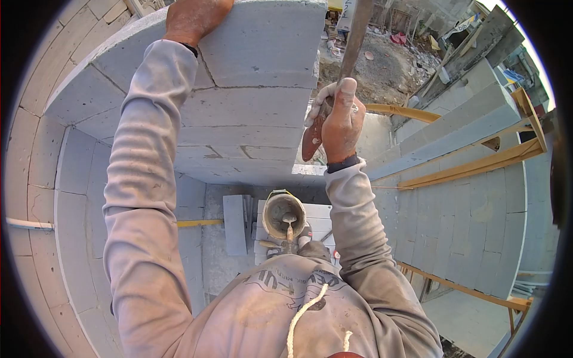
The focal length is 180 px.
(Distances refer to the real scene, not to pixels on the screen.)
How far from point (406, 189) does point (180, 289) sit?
7.780ft

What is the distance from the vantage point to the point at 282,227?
1258 mm

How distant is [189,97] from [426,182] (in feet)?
6.921

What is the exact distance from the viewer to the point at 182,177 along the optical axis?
1567 mm

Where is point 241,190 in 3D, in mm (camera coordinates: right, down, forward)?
(-525, 88, 2090)

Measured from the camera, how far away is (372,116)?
2.379 metres

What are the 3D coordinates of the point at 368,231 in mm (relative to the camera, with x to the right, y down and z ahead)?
(132, 78, 267)

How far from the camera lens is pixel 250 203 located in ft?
6.603

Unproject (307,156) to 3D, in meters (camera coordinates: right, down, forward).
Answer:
(0.038, -0.049, 0.333)

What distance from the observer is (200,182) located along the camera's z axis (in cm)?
203.6

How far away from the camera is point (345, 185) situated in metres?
0.259

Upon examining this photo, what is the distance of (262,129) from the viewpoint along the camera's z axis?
1.853 ft

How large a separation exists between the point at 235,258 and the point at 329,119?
2.219 meters

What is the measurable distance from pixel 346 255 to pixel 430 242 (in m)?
1.857

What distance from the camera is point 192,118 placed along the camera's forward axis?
477mm

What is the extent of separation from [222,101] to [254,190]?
1.747 metres

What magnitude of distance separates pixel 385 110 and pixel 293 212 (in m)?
1.051

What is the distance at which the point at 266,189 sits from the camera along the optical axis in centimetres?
215.5
